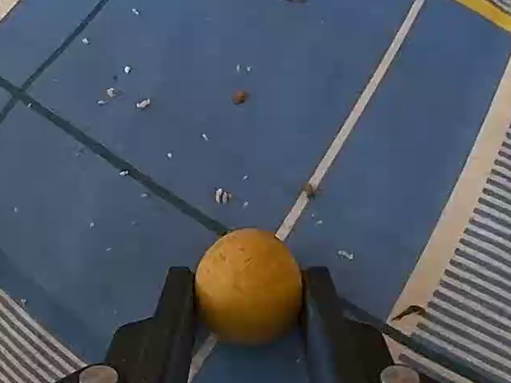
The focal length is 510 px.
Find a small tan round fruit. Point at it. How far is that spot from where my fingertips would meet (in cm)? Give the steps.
Where the fingertips would meet: at (251, 286), depth ≈ 12.9 cm
Small tan round fruit: at (246, 279), depth ≈ 10.8 cm
Forward = object depth - fingertip depth = 10.8 - 12.9 = -2.1 cm
Right of the fingertips ≈ -0.1 cm
Down from the fingertips ≈ -0.8 cm
Distance = sqrt(forward^2 + right^2 + down^2) = sqrt((-2.1)^2 + (-0.1)^2 + (-0.8)^2) = 2.2 cm
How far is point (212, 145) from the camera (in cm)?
14.5
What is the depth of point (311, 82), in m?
0.150
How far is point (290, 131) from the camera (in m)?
0.144
